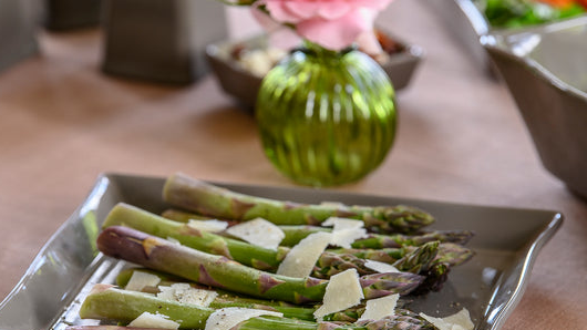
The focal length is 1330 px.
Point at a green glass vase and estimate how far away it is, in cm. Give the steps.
Position in the image: (326, 115)
Edges: (257, 123), (395, 109)
Size in the image = √((395 - 257)² + (123 - 109)²) = 139 px
Physical size ≈ 8.0 cm
Depth = focal length · physical size / size in the image = 1330 · 8.0 / 139 = 76.5 cm
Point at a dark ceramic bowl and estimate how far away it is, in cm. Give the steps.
Position in the image: (253, 81)
Edges: (213, 70), (421, 59)
Size in the image = √((421 - 213)² + (70 - 59)²) = 208 px
Physical size ≈ 13.8 cm
Depth = focal length · physical size / size in the image = 1330 · 13.8 / 208 = 88.2 cm
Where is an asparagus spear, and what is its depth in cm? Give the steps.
Position in the image: (259, 253)
Edges: (103, 223), (425, 266)
Size in the image = √((425 - 103)² + (266 - 223)²) = 325 px
Physical size ≈ 15.9 cm
Depth = focal length · physical size / size in the image = 1330 · 15.9 / 325 = 65.1 cm
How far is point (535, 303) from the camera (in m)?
0.669
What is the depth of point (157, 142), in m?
0.863
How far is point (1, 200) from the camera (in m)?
0.782
